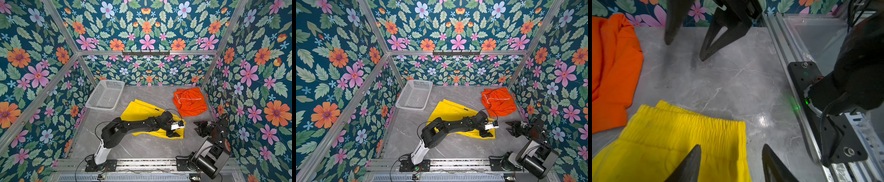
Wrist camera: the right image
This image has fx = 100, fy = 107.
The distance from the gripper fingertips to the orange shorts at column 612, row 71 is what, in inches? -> 10.4
